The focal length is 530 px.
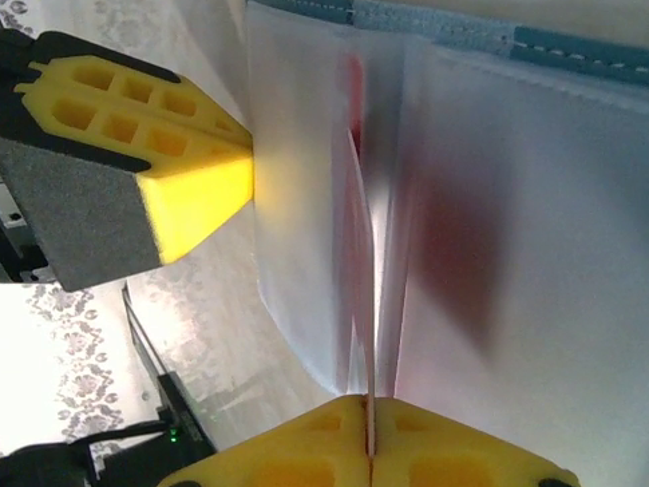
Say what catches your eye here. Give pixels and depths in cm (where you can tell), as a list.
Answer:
- teal-blue card holder (604, 234): 6.8 cm
- red credit card (365, 301)

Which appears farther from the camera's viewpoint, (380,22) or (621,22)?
(380,22)

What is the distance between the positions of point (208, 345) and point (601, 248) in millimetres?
281

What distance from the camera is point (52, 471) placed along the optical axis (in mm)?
369

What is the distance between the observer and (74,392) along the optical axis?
0.689m

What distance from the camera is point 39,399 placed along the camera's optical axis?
2.205ft

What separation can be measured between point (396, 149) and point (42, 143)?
86 mm

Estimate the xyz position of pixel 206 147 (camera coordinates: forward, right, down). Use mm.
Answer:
(150, -33, -27)

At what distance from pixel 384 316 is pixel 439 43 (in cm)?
6.0

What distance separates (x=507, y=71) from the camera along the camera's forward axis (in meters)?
0.075

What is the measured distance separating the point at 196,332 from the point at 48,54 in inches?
8.74

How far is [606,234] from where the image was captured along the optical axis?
0.067 metres

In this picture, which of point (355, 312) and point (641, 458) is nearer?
point (641, 458)

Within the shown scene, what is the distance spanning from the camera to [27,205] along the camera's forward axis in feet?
0.457

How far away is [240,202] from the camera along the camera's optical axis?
16.3 cm

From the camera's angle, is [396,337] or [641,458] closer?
[641,458]

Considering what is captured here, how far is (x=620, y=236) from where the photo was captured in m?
0.066

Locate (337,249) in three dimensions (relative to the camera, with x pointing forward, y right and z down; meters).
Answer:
(0.124, 0.003, 0.001)
